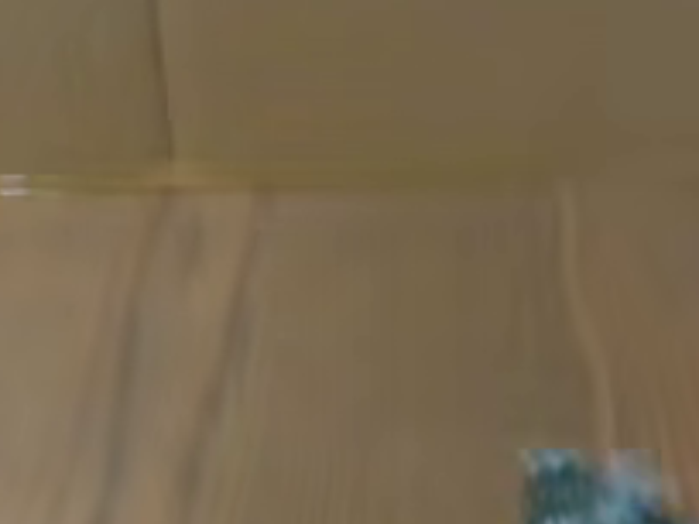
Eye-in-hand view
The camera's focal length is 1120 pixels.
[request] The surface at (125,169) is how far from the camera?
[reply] I'd estimate 82.9 cm.
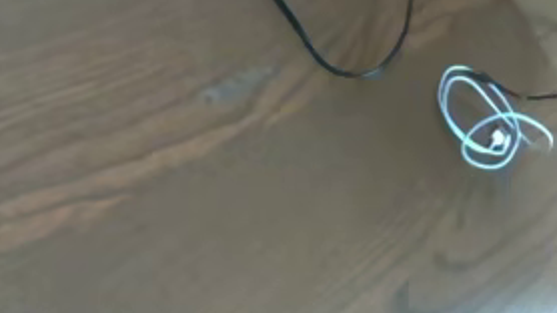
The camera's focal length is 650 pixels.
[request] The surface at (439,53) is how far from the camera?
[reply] I'd estimate 74.4 cm.
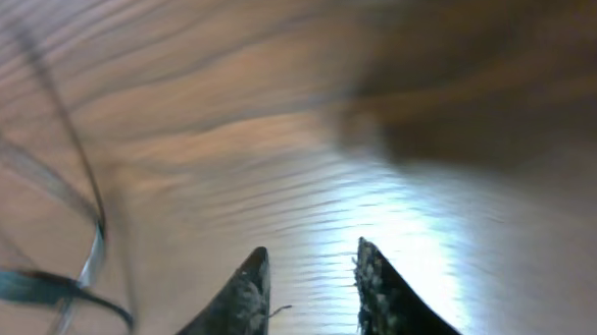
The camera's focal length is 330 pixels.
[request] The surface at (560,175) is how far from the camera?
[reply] I'd estimate 10.4 cm.
